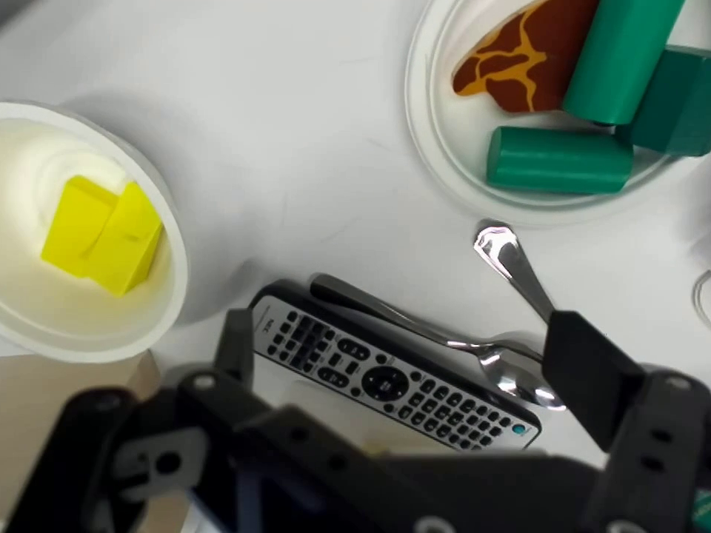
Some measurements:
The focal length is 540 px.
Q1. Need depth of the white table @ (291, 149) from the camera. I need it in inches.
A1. 11.8 in

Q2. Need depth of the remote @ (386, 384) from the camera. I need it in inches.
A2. 13.3 in

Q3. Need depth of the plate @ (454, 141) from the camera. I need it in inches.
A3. 10.9 in

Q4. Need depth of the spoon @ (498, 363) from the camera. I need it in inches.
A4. 13.4 in

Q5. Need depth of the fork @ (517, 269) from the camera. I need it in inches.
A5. 12.3 in

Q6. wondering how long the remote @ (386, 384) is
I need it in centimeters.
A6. 20.1 cm

